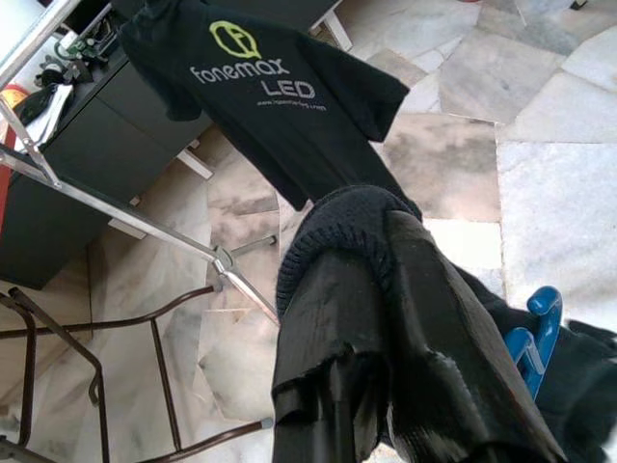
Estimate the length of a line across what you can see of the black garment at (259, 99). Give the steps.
Real size ≈ 49.0 cm
Edges: (122, 29), (382, 162)
Size in the image = sqrt((382 - 122)^2 + (162 - 29)^2) = 292 px
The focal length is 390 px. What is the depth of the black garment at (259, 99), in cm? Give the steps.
Distance = focal length * real size / size in the image = 390 * 49.0 / 292 = 65.4 cm
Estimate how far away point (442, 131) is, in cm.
110.4
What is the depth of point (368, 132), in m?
0.66
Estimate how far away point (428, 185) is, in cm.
105.3
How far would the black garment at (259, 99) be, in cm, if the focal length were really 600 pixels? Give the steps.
Distance = focal length * real size / size in the image = 600 * 49.0 / 292 = 100.7 cm
